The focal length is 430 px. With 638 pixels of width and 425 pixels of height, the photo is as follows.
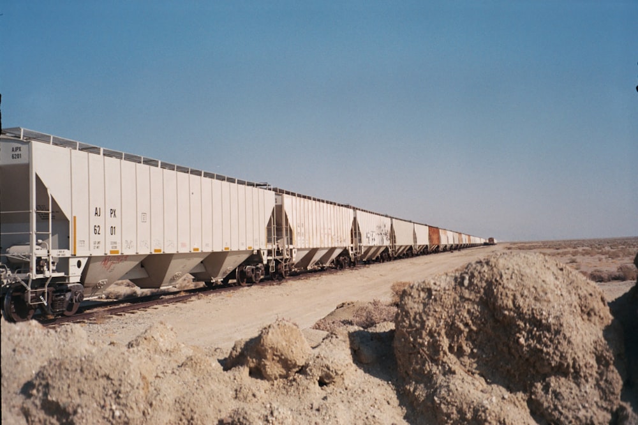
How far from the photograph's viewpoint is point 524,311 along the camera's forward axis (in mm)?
4875

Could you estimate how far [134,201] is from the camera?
46.5 feet

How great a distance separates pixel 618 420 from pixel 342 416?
2831mm

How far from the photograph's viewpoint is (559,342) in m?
4.68

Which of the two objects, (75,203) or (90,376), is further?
(75,203)

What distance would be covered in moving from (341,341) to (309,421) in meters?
1.47

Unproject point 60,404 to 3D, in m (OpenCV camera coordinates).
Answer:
(-2.39, 1.78, 3.99)

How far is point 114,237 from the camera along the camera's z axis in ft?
43.3

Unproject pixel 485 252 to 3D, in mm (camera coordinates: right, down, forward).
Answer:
(26100, 6238, 67500)

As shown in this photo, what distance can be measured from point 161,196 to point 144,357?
11.3 meters

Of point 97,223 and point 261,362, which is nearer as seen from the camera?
point 261,362

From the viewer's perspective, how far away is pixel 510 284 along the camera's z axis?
5.00 meters

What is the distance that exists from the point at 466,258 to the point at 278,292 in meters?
38.2

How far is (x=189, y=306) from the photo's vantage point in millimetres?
15164

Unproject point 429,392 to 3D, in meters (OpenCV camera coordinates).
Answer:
(1.30, 2.12, 5.08)

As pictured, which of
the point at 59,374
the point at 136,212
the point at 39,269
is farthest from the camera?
the point at 136,212

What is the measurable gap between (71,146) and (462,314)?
1189cm

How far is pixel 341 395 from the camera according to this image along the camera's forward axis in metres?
5.16

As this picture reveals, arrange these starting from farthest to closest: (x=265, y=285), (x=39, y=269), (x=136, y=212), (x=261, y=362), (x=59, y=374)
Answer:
(x=265, y=285), (x=136, y=212), (x=39, y=269), (x=261, y=362), (x=59, y=374)

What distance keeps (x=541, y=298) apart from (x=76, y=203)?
1170 cm

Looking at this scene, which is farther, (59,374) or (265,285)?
(265,285)

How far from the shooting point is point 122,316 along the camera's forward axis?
508 inches

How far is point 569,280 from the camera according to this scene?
5.09 meters
